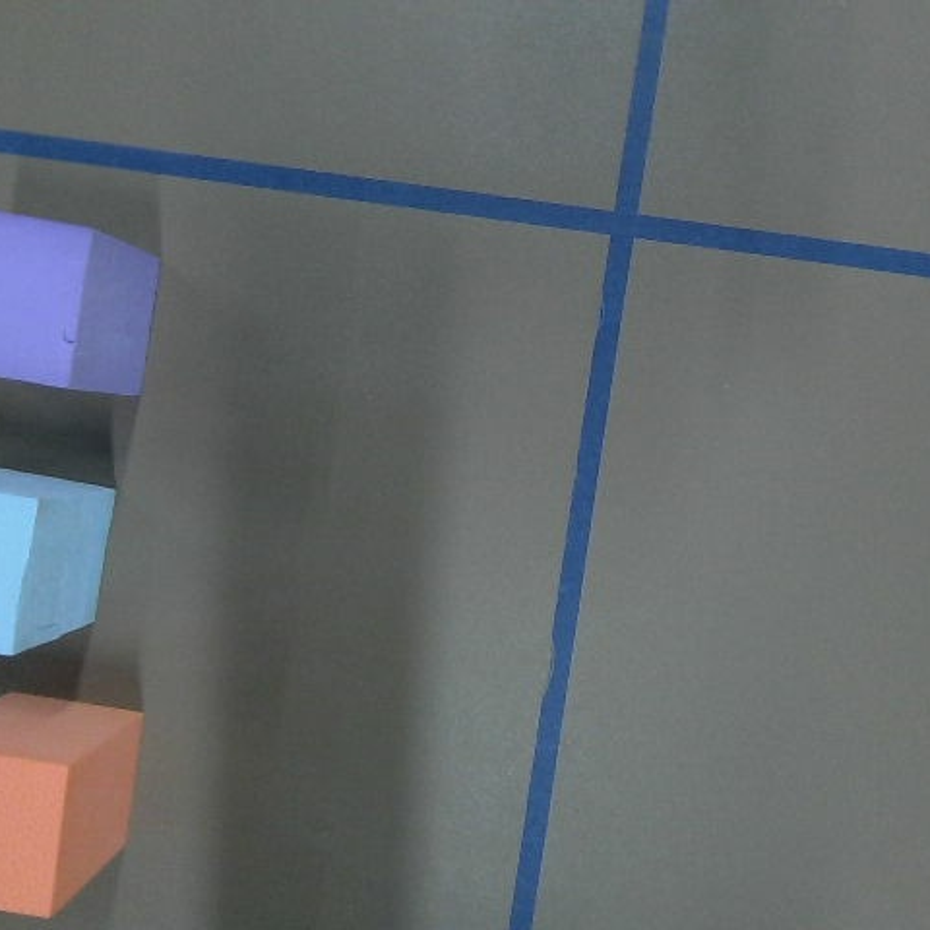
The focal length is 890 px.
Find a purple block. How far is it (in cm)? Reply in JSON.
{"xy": [31, 299], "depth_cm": 32.8}
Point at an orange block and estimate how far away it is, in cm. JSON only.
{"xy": [16, 803], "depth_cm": 33.2}
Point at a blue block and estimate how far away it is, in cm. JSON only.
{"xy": [0, 557], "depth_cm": 32.7}
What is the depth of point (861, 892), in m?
0.39
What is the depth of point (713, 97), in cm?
38.0
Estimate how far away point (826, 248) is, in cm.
38.0
